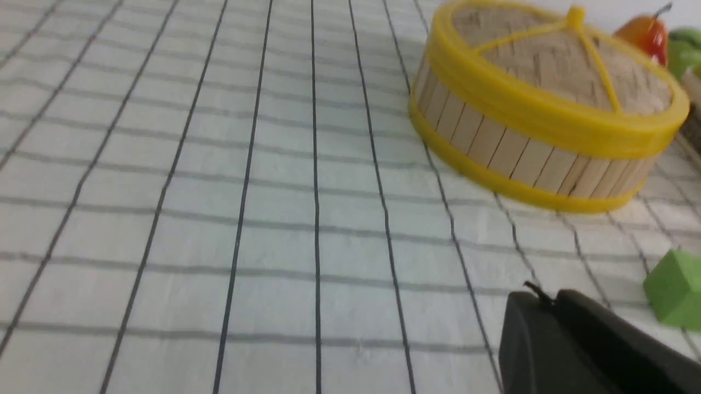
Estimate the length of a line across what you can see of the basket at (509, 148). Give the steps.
Actual size ~ 20.6 cm
Edge pixels: (430, 31), (648, 173)
Size in the image = sqrt((648 - 430)**2 + (173 - 31)**2) = 260 px
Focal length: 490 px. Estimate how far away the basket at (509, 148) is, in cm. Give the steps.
Depth = focal length * actual size / size in the image = 490 * 20.6 / 260 = 38.8 cm
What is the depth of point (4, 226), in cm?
26.7
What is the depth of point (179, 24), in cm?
48.2
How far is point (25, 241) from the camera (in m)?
0.26
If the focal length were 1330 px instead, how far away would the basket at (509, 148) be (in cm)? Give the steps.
Depth = focal length * actual size / size in the image = 1330 * 20.6 / 260 = 105.4 cm
